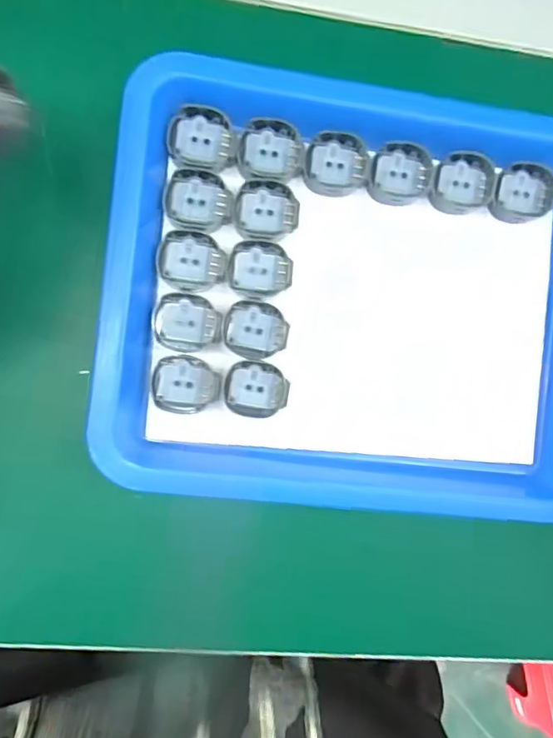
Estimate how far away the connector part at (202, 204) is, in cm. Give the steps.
Endpoints: (163, 201), (232, 201)
True span ≈ 3.0 cm
Span in the image = 232 − 163 = 69 px
Focal length ≈ 540 px
Depth = focal length × true span / span in the image = 540 × 3.0 / 69 = 23.5 cm
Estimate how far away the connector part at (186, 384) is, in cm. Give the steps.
Endpoints: (151, 384), (220, 384)
True span ≈ 3.0 cm
Span in the image = 220 − 151 = 69 px
Depth = focal length × true span / span in the image = 540 × 3.0 / 69 = 23.5 cm
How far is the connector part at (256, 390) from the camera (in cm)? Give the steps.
Endpoints: (223, 388), (289, 388)
True span ≈ 2.9 cm
Span in the image = 289 − 223 = 66 px
Depth = focal length × true span / span in the image = 540 × 2.9 / 66 = 23.7 cm
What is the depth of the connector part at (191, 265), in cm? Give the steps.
Endpoints: (157, 261), (226, 261)
True span ≈ 3.0 cm
Span in the image = 226 − 157 = 69 px
Depth = focal length × true span / span in the image = 540 × 3.0 / 69 = 23.5 cm
